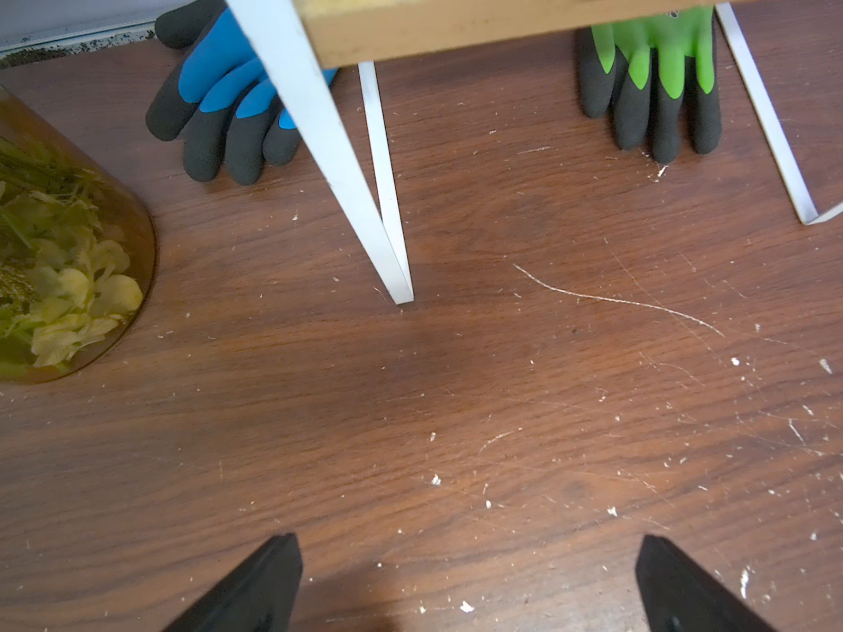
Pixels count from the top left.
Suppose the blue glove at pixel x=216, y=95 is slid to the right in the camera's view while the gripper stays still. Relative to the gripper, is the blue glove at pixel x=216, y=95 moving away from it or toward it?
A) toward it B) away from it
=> A
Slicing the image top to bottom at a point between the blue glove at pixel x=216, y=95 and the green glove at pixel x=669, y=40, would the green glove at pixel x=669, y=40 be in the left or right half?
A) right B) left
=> A
